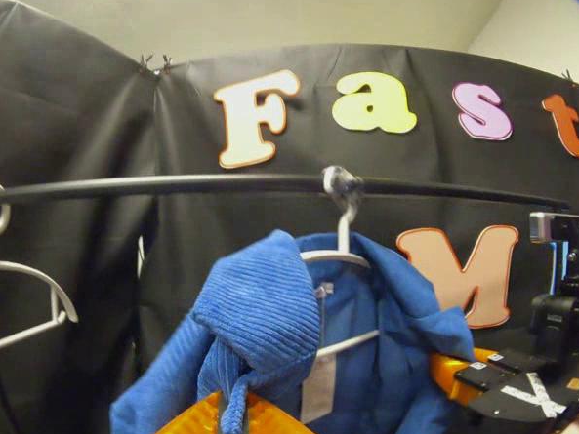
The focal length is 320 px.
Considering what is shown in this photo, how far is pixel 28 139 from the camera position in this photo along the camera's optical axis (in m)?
0.483

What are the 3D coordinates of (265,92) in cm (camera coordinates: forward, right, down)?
(85.8, -5.7, -42.2)

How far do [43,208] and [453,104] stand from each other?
1.100m

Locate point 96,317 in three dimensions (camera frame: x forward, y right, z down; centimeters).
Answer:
(63.4, -48.1, 28.2)

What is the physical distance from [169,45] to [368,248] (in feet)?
3.859

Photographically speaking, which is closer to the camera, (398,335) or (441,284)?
(398,335)

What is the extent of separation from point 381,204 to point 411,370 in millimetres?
527

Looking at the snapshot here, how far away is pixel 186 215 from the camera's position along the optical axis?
0.845 meters

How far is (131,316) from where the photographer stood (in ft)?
2.522

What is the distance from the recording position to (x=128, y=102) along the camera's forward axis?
811mm

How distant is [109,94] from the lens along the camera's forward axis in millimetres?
736

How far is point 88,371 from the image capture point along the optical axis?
0.569 metres

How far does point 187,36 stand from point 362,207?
984 mm

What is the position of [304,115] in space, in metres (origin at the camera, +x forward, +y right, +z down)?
(0.829, 0.049, -0.321)

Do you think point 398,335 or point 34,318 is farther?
point 34,318

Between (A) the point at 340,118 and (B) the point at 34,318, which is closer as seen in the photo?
(B) the point at 34,318

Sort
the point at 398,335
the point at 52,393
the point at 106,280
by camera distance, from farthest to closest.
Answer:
1. the point at 106,280
2. the point at 52,393
3. the point at 398,335

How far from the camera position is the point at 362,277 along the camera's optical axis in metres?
0.297

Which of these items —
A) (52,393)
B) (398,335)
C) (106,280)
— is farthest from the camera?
(106,280)

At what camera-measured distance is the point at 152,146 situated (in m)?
0.900

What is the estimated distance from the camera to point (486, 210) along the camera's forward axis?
27.07 inches

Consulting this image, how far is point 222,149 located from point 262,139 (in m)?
0.120

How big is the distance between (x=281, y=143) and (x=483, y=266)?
0.636 meters
